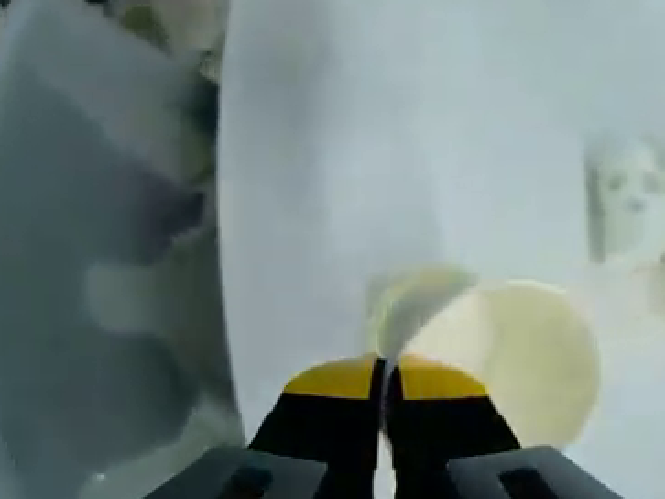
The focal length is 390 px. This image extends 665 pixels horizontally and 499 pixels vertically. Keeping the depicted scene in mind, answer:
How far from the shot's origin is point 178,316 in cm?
31.1

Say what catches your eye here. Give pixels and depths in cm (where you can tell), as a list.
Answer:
- held paper cup [519, 362]
- table [508, 107]: 28.0 cm

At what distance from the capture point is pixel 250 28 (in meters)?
0.298

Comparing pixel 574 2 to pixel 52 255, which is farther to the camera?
pixel 574 2

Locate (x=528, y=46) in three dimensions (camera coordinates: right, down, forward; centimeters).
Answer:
(17.8, -18.2, 28.6)

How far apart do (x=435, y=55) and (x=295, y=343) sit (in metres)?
0.255

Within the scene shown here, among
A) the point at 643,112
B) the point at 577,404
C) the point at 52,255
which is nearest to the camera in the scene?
the point at 577,404

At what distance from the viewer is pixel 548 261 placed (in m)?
0.266

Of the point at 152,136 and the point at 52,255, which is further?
the point at 152,136

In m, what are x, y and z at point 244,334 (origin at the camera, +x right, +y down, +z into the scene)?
(-0.064, 0.062, 0.271)

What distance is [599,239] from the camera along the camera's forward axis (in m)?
0.265

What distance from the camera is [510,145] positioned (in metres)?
0.277

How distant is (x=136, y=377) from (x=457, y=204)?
28.1 cm

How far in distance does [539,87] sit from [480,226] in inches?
5.57

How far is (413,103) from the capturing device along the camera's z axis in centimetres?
28.4

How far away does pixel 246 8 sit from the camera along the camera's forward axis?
11.86 inches

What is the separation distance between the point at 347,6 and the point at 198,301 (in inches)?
11.55

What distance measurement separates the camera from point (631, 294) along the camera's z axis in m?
0.258
